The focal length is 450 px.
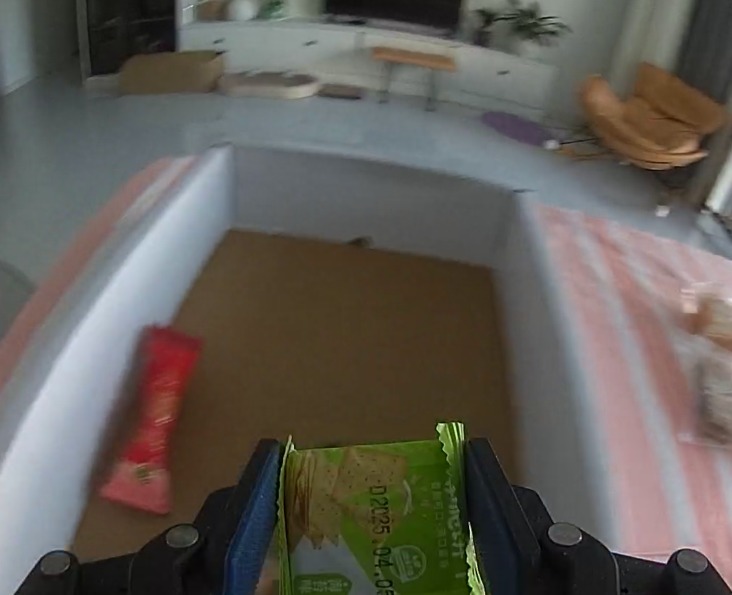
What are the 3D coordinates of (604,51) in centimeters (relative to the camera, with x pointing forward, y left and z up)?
(235.0, -156.9, 168.3)

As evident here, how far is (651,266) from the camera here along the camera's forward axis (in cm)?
55.4

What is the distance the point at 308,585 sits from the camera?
0.306 ft

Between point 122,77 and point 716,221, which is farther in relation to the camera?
point 122,77

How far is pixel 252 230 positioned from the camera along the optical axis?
1.572ft

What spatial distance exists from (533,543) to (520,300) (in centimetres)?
32.4

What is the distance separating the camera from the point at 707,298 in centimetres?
43.9

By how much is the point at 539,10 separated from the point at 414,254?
2772mm

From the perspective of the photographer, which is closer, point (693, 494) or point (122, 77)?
point (693, 494)

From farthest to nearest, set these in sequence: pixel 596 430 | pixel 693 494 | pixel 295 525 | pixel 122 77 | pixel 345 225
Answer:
pixel 122 77, pixel 345 225, pixel 693 494, pixel 596 430, pixel 295 525

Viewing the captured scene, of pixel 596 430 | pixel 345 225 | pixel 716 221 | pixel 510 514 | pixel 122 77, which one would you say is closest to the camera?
pixel 510 514

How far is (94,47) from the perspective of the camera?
246.0 cm

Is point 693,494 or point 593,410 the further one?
point 693,494

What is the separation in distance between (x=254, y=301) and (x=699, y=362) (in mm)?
476

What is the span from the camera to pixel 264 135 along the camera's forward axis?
6.634 feet

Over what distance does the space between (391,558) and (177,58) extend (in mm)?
2933

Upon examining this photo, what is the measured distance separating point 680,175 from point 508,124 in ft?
3.694

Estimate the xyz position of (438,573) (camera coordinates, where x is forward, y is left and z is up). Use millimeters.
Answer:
(92, -18, -67)

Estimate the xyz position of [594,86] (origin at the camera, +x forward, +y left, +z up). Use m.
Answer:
(1.888, -1.156, 1.105)

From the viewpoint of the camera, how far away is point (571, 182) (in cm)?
203.0

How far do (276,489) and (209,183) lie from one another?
36.1cm

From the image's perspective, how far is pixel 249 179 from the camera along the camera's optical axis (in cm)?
44.7

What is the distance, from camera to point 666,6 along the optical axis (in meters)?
1.810
